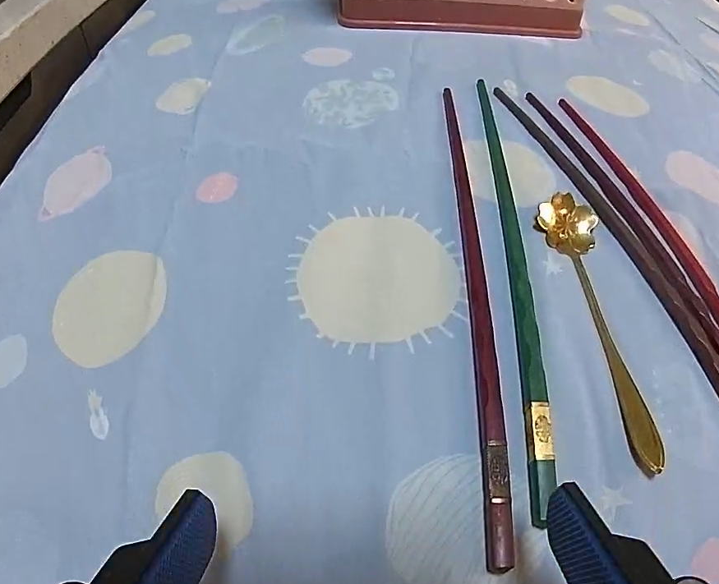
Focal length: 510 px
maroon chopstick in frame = True
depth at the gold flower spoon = 0.174 m
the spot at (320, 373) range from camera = 0.165 m
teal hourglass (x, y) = No teal hourglass visible
